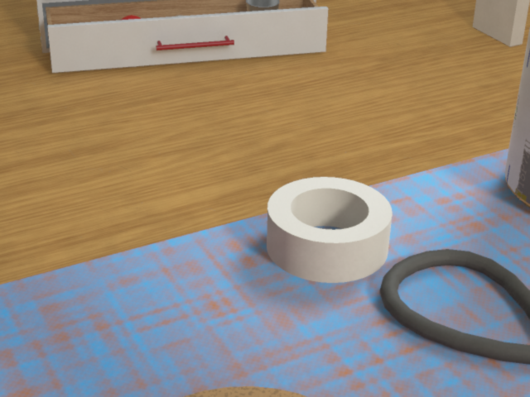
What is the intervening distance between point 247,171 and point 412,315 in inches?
52.87

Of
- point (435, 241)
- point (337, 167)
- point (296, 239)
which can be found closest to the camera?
point (296, 239)

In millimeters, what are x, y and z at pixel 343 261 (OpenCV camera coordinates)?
(31, 25, 377)

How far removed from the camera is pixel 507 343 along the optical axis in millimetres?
341

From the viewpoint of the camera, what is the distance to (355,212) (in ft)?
1.334

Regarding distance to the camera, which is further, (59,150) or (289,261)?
(59,150)

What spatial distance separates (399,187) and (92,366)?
17.6cm

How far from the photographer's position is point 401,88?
6.559 feet

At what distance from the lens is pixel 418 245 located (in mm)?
406

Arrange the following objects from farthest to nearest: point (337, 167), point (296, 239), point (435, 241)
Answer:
1. point (337, 167)
2. point (435, 241)
3. point (296, 239)

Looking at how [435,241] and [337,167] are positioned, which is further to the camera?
[337,167]

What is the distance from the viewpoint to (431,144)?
1793mm

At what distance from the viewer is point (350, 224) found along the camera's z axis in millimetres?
411

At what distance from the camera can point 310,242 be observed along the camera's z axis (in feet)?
1.225

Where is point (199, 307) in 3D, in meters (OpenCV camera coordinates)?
(-0.025, 0.041, 0.366)

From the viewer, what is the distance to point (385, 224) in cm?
38.3

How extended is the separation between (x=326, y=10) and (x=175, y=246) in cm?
174.1

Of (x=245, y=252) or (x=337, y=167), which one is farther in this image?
(x=337, y=167)

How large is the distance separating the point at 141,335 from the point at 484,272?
138 millimetres

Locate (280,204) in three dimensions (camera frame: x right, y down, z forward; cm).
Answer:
(0.6, 0.3, 39.5)

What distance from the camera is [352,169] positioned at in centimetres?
170.7

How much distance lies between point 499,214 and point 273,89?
1574 mm

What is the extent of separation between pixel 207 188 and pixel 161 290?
126.8cm
